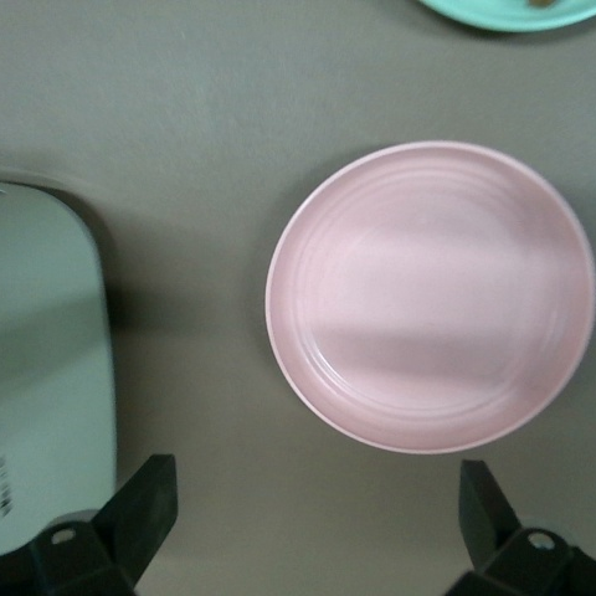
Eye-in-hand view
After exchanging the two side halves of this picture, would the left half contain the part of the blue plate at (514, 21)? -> Yes.
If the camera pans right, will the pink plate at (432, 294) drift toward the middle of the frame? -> Yes.
